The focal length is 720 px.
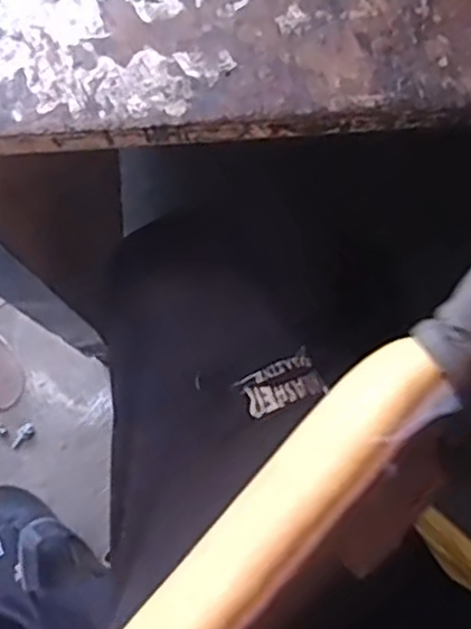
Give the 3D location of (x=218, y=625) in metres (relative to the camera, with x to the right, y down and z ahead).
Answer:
(-0.006, 0.110, 0.286)

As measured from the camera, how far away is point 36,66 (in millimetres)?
407

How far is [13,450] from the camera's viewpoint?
1075 mm

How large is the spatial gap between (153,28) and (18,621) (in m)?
0.504

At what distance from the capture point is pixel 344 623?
0.493 metres

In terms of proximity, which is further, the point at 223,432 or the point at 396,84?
the point at 223,432

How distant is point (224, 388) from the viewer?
1.667 ft

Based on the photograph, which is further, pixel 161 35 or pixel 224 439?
pixel 224 439

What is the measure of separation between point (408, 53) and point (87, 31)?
7.54 inches

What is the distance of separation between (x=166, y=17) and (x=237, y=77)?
6.0 centimetres

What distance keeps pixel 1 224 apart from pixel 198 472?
10.52 inches

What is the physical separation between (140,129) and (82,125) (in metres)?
0.033

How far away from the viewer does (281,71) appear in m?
0.404

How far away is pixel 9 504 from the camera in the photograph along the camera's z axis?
3.486ft

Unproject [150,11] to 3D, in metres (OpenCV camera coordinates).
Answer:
(-0.052, -0.182, 0.414)

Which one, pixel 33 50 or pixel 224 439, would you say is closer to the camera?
pixel 33 50

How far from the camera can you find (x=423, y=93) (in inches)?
15.79

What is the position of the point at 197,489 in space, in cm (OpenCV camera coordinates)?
(-2.5, 11.4, 51.5)

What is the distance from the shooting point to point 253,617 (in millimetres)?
287

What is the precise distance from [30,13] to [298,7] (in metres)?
0.161

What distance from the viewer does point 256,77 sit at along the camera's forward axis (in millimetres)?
403
